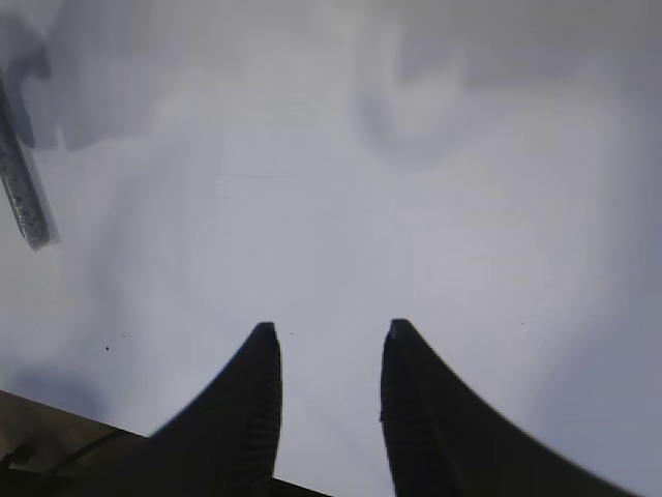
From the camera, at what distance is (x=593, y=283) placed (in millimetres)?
250

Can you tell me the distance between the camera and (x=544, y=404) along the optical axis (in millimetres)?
276

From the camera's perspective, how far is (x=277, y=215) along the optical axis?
0.296 metres

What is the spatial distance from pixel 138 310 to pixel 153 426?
0.094 metres

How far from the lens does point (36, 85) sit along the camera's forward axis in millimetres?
325

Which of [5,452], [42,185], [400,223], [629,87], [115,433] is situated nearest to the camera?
[629,87]

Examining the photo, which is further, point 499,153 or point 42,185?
point 42,185

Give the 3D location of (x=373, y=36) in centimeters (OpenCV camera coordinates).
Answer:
(2.0, -9.4, 25.1)

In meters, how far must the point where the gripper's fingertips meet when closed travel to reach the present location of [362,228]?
0.163

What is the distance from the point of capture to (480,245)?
0.862ft

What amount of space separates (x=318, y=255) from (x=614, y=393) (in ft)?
0.561

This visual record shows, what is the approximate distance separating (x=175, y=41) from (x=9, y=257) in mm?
215

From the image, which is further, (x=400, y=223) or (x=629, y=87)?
(x=400, y=223)

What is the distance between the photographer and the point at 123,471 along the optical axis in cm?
6.5

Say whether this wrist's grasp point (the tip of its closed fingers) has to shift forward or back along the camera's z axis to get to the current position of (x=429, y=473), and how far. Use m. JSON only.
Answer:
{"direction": "back", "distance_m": 0.047}

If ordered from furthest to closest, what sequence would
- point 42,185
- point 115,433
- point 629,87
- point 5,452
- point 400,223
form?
point 5,452 → point 115,433 → point 42,185 → point 400,223 → point 629,87

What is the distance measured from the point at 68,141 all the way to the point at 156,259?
0.308 feet

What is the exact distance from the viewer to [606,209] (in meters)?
0.239

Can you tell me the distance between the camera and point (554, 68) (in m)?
0.230

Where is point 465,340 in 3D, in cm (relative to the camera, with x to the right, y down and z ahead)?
(7.3, 6.1, 28.0)

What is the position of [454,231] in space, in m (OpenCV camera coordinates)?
(0.063, 0.001, 0.265)

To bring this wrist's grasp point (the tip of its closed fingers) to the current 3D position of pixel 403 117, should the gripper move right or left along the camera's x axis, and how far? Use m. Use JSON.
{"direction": "right", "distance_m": 0.037}

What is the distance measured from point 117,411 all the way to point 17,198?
0.561 ft

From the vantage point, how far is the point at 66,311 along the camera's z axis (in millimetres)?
373

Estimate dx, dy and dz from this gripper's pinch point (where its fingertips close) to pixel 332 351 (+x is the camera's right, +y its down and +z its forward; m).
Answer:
(0.001, 0.049, 0.189)

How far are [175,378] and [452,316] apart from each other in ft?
0.660

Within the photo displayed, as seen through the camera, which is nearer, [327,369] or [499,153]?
[499,153]
